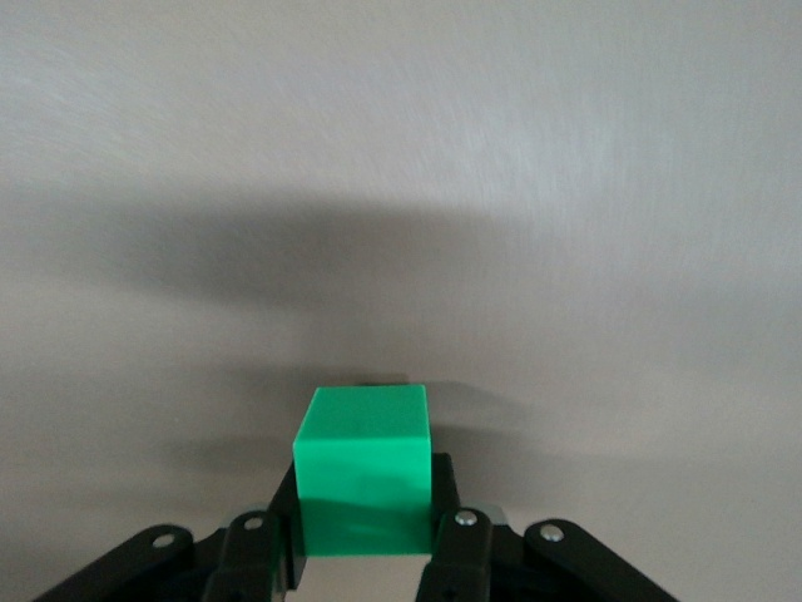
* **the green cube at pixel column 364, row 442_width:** 3 centimeters.
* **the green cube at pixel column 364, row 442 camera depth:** 12 centimeters.
